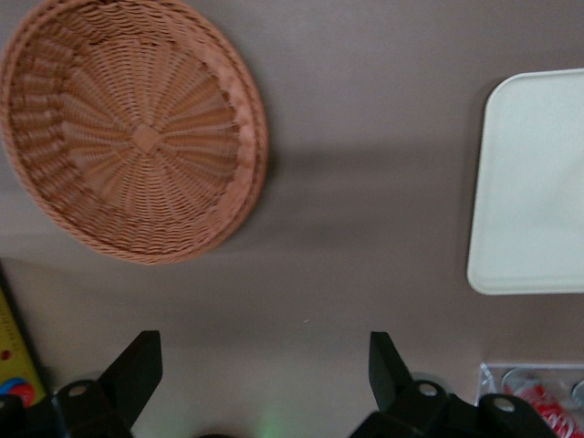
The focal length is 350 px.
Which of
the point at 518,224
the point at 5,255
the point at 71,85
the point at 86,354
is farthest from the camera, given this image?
the point at 86,354

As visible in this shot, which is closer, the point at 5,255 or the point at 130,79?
the point at 130,79

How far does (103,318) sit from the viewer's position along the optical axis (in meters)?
0.54

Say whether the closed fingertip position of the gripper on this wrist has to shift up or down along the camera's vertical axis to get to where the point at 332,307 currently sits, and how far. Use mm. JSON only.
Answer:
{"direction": "down", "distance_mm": 67}

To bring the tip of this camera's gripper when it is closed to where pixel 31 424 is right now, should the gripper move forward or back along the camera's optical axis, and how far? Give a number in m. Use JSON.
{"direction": "back", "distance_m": 0.066}

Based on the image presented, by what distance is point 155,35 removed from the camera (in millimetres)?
372

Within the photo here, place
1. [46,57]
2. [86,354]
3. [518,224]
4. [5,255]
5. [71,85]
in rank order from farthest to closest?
[86,354] > [5,255] > [518,224] > [71,85] > [46,57]

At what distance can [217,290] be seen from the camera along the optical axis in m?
0.51

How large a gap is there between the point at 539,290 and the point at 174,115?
19.90 inches

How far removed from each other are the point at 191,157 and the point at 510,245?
410 mm

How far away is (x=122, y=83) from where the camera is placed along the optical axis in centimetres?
39.8

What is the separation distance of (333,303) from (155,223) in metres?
0.26

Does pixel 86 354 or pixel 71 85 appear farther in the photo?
pixel 86 354

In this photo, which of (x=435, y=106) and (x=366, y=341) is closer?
(x=435, y=106)

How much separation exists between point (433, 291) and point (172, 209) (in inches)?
14.26

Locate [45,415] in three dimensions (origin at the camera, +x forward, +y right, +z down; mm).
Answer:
(99, -70, 54)

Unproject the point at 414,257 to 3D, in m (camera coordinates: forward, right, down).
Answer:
(0.462, 0.157, 0.044)

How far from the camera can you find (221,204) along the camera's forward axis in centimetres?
42.9

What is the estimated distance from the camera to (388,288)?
482mm

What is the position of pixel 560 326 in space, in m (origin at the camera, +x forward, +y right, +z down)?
(0.481, 0.364, 0.140)

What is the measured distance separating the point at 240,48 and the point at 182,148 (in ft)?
0.43

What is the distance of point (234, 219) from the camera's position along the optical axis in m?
0.40

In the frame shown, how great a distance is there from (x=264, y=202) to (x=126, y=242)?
0.584 ft

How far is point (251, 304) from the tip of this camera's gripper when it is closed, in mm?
356

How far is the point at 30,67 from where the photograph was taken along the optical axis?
37.0cm

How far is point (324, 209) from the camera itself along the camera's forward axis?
0.45m

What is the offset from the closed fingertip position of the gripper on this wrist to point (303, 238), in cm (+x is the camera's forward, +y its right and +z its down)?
(30.1, 2.4, -3.3)
